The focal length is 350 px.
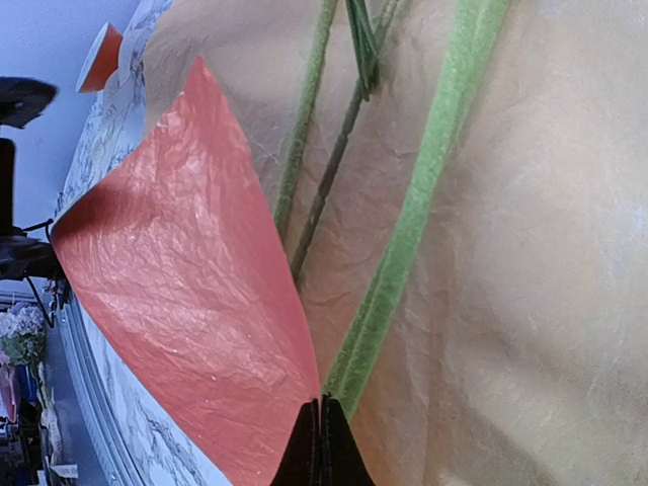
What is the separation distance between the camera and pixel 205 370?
6.40 inches

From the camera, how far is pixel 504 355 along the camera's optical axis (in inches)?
3.69

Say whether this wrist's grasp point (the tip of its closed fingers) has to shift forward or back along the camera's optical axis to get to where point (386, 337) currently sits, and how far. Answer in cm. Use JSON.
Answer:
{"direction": "forward", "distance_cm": 2.6}

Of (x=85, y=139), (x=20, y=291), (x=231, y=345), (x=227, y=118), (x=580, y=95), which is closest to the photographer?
(x=580, y=95)

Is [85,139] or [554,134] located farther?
[85,139]

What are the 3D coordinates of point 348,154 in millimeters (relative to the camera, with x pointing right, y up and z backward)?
(14, 36, -142)

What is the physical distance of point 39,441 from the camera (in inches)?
23.60

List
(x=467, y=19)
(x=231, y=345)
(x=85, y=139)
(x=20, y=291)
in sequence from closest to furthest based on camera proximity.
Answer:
(x=467, y=19) → (x=231, y=345) → (x=85, y=139) → (x=20, y=291)

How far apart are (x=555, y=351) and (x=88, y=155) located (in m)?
0.612

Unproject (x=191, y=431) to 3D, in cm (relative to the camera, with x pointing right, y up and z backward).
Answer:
(-6.8, -10.5, -16.4)

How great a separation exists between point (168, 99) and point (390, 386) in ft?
0.937

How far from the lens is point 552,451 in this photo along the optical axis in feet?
0.253

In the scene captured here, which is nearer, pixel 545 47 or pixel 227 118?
pixel 545 47

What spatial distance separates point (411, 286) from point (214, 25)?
267 millimetres

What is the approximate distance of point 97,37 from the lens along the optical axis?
0.411 meters

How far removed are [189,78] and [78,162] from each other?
43.7 cm

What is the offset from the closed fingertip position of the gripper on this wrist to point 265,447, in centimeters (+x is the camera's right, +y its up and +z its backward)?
(-2.4, -4.3, -4.7)

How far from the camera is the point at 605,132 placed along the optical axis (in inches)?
3.13

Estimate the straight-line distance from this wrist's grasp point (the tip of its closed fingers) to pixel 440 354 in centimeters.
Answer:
4.5

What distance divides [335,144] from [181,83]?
191mm

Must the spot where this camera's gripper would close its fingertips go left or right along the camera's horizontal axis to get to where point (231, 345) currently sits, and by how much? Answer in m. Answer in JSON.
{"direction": "left", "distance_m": 0.041}

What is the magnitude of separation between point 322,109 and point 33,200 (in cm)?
75.3

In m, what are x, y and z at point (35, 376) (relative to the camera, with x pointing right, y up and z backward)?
(-0.668, -0.324, -0.604)

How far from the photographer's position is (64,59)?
501 millimetres

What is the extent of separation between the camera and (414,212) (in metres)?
0.120

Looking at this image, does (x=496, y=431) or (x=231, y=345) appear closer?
(x=496, y=431)

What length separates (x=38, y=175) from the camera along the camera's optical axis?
57.2cm
